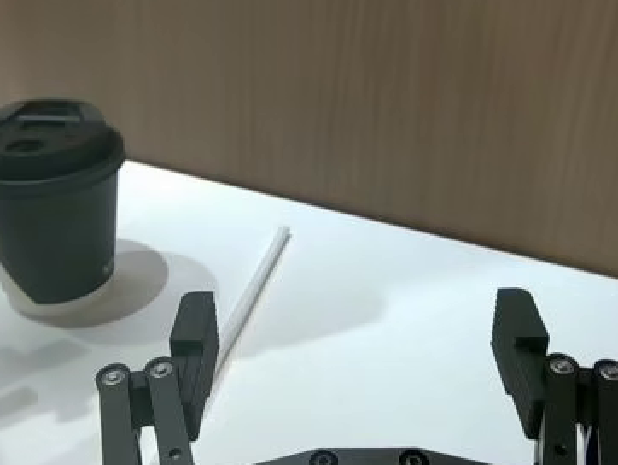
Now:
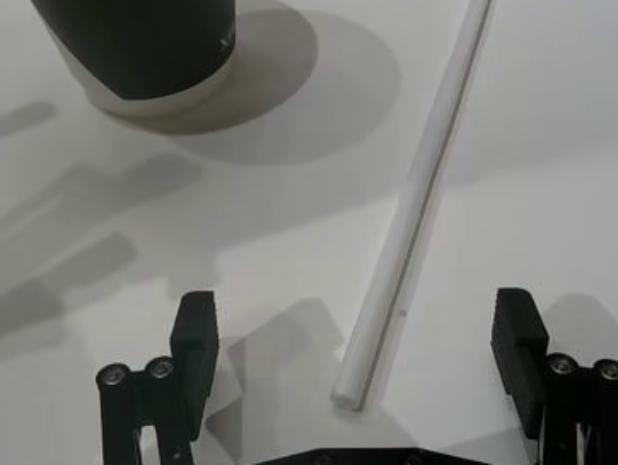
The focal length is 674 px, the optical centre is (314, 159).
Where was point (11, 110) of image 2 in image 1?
out of view
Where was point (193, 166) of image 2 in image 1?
[79, 347]
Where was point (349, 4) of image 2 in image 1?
[192, 247]
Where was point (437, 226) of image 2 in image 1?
[230, 379]
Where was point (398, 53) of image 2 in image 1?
[220, 279]
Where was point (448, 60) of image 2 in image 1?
[251, 283]
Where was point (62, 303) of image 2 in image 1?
out of view
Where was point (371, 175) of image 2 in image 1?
hidden
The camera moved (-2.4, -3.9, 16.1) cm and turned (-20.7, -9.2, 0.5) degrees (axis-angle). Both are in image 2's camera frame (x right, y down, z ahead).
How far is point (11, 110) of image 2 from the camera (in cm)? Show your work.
Match in image 1: out of view, so can't triangulate
Depth: about 26.6 cm
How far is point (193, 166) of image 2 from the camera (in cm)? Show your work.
Match in image 1: (79, 347)
Lens distortion: small
Without the rotation = (79, 347) rotated by (20.7, 9.2, -0.5) degrees = (202, 97)
Disparity in y = 97 - 166 = -69 px
Pixels from centre = 97 - 159 = -62 px
Depth = (focal length * move down - pixels from centre * move ahead) / disparity = (674 * (-3.9) - (-62) * 16.1) / (-69) = (-2628.6 - (-998.2)) / (-69) = -1630.4 / (-69) = 23.6 cm
